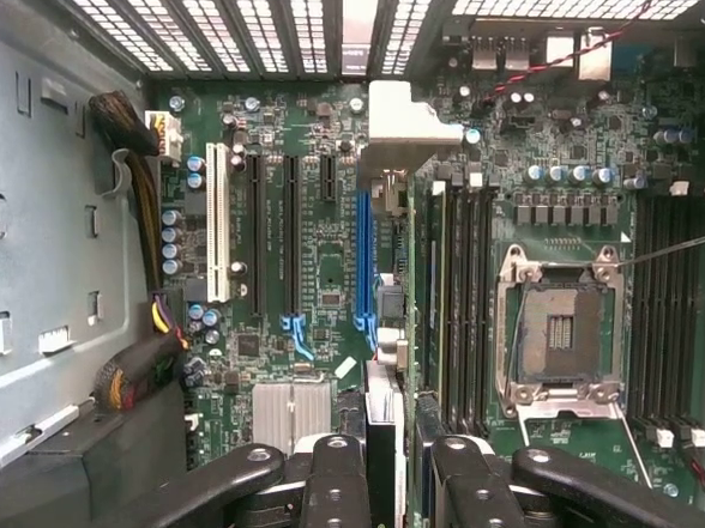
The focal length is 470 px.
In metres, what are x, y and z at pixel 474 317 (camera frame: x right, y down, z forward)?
(0.071, 0.031, 0.272)

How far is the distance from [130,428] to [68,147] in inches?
4.60

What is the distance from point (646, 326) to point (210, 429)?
264mm

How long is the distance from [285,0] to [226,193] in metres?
0.11

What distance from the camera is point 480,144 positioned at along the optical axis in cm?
26.9

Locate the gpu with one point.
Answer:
(387, 371)

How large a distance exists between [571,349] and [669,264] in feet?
0.25

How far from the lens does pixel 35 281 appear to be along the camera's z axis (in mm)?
171

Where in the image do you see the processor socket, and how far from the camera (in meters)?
[559, 338], 0.274 meters

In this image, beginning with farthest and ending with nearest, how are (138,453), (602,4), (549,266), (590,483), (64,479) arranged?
1. (549,266)
2. (602,4)
3. (138,453)
4. (64,479)
5. (590,483)

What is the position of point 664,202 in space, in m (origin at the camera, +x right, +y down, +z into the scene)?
(0.182, -0.036, 0.270)

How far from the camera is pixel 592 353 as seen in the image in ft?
0.90

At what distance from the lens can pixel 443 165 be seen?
0.27 m

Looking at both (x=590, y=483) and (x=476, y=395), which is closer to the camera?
(x=590, y=483)

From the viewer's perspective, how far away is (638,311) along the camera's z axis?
27.3cm

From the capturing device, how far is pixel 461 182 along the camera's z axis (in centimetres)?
25.3

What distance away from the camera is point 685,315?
27.3 cm

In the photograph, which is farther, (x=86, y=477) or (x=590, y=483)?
(x=86, y=477)

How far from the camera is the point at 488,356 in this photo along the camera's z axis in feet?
0.90
